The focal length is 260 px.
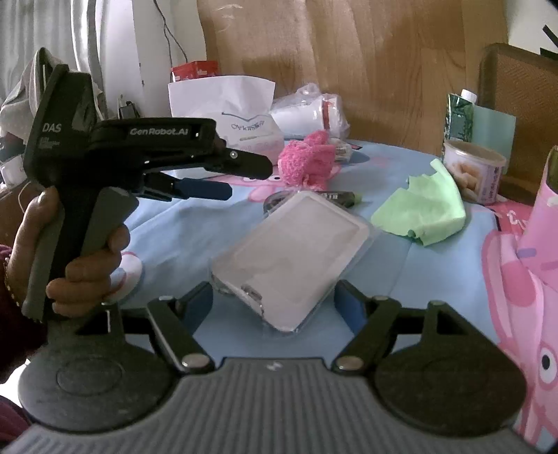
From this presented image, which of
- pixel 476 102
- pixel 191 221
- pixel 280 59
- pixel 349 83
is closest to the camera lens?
pixel 191 221

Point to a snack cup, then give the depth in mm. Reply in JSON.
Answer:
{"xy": [471, 168], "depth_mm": 219}

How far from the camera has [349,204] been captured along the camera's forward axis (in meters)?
0.242

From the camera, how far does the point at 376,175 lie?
30.7cm

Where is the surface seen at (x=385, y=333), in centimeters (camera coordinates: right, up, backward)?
(3.4, -3.3, -6.7)

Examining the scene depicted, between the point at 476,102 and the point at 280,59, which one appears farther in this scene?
the point at 280,59

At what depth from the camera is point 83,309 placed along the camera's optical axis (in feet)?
0.475

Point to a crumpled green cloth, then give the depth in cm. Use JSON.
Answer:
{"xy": [425, 210], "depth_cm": 21.1}

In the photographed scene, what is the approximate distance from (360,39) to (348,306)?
0.509 meters

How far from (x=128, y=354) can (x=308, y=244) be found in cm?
14.2

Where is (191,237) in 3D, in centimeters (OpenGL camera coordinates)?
(-7.5, -1.2, -23.1)

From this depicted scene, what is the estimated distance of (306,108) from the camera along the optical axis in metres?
0.434

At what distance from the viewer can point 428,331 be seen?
0.204ft

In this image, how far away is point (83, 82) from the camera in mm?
128

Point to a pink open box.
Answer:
(544,217)

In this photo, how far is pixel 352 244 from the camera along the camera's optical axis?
0.182 metres

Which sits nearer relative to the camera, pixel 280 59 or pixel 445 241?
pixel 445 241

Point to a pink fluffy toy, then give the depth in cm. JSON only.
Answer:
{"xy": [309, 162], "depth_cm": 25.7}

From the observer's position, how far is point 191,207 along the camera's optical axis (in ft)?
0.914

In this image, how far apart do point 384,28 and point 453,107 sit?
201 mm

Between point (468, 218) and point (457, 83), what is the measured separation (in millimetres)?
316
